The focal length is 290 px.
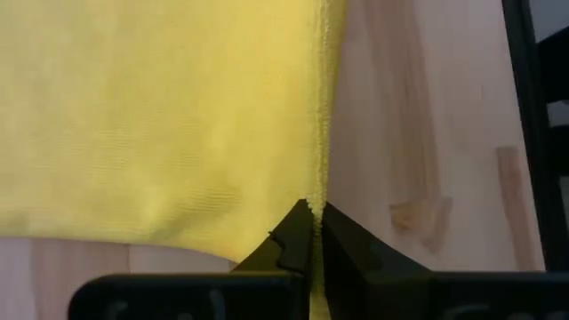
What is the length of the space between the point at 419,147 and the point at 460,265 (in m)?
0.072

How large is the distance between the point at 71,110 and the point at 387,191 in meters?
0.162

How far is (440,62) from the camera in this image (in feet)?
0.553

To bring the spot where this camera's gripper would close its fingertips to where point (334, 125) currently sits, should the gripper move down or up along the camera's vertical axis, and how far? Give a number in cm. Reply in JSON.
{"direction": "up", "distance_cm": 3.9}

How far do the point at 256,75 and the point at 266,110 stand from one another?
0.063 feet

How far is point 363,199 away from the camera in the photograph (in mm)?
156

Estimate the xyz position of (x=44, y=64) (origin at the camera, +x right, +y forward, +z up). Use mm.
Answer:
(-110, 129, 45)

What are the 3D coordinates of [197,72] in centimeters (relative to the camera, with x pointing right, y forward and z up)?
(-4.4, 14.2, 4.5)

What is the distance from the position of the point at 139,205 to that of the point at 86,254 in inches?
1.30

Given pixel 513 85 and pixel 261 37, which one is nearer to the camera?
pixel 261 37

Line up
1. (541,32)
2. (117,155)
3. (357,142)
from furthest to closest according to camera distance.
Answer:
(541,32)
(357,142)
(117,155)

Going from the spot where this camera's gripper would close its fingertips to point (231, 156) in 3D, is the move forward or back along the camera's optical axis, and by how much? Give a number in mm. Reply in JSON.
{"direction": "forward", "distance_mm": 33}

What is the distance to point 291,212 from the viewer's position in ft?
0.303

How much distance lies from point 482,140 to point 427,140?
3.7cm

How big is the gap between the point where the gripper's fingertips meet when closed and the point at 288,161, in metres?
0.042

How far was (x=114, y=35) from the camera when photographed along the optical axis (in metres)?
0.135

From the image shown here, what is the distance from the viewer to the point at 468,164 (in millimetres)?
168

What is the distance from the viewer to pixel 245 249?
0.139m

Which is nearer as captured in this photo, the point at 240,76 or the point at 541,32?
the point at 240,76

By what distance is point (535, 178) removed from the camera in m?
0.174

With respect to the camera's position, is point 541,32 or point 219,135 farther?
point 541,32

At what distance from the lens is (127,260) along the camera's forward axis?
0.440 feet

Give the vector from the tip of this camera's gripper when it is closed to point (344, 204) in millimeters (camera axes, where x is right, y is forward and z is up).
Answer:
(21, 44, -3)

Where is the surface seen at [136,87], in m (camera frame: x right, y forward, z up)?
(-0.072, 0.137, 0.036)

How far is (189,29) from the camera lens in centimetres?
14.2

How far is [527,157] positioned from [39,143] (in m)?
0.263

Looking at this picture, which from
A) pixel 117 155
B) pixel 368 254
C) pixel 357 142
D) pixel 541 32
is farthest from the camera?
pixel 541 32
